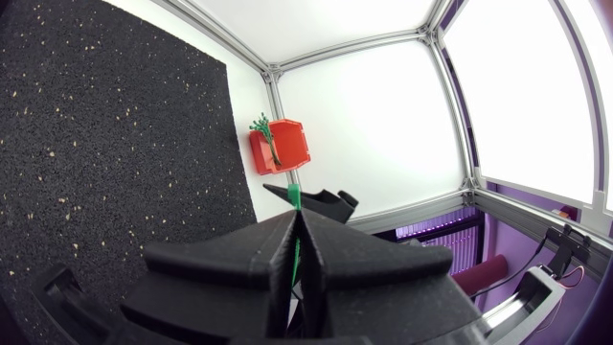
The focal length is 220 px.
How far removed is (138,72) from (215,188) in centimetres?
26.6

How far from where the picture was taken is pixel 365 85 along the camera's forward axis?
83.5 cm

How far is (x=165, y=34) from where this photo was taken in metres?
0.324

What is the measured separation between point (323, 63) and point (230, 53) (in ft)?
1.364

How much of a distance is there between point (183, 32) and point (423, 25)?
903 mm

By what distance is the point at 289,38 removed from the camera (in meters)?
0.718

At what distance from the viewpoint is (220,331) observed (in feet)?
0.079

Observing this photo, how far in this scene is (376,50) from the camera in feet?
2.666

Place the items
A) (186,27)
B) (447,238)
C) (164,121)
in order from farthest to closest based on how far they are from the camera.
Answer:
(447,238), (186,27), (164,121)

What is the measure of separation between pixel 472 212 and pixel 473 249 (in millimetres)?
565

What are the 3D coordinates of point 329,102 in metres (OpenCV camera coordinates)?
(0.131, -0.224, 0.876)

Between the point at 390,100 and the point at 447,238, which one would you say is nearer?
the point at 390,100

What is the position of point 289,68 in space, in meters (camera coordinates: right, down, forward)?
(-0.034, -0.381, 0.892)

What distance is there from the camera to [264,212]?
2.014 ft

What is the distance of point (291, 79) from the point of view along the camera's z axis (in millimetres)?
913

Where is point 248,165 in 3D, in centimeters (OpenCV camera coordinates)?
(-13.7, 2.5, 59.6)

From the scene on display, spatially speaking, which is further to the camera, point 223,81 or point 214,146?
point 223,81

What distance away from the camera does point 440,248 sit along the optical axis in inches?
1.46

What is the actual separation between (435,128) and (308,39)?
624 millimetres

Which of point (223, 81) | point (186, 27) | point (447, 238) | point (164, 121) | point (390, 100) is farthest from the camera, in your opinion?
point (447, 238)

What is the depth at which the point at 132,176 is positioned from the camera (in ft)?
0.758

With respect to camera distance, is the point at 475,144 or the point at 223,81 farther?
the point at 475,144

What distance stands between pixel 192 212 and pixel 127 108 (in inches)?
7.81
